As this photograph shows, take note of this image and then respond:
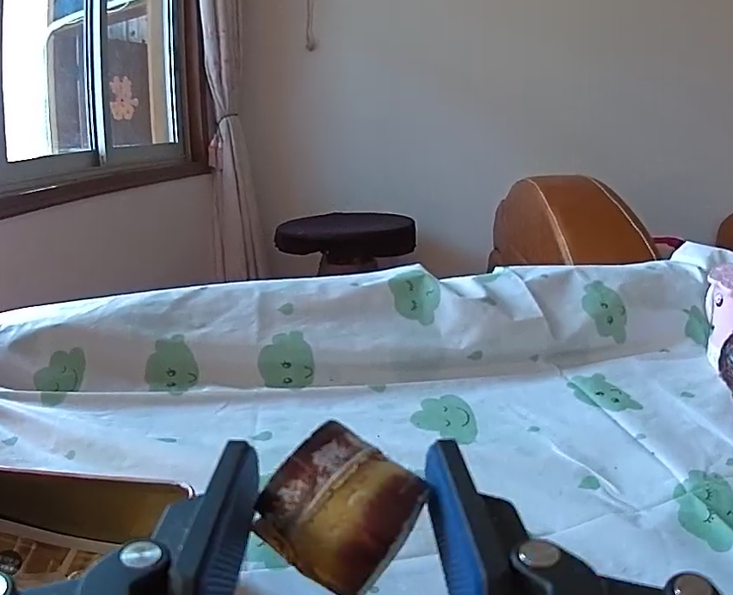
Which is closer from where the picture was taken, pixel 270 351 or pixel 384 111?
pixel 270 351

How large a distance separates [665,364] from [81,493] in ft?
1.44

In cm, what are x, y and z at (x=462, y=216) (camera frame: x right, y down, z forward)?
(46.1, -39.1, 248.0)

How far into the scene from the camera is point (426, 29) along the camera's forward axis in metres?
2.26

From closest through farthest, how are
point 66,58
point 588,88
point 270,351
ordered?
point 270,351 < point 66,58 < point 588,88

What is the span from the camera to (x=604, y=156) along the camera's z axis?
7.476 feet

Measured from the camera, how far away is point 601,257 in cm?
122.4

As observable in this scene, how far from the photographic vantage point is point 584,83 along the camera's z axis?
219.7 centimetres

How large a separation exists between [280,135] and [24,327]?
2268 millimetres

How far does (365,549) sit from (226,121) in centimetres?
235.3

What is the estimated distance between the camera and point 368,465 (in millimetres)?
102

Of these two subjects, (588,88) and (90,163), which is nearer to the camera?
(90,163)

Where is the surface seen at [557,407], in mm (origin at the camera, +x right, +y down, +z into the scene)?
(135, 76, 348)

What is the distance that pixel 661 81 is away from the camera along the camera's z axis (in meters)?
2.11

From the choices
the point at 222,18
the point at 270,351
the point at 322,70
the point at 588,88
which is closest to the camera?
the point at 270,351

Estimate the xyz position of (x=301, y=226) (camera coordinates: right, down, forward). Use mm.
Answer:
(-274, -302, 2209)

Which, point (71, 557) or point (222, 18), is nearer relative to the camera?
point (71, 557)

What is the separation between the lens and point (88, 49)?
60.00 inches

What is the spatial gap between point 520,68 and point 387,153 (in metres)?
0.77

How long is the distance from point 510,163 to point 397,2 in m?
0.95

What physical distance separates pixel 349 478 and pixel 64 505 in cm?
19.1

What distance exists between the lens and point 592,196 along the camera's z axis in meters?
1.39

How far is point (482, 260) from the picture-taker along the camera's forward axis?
2.52m
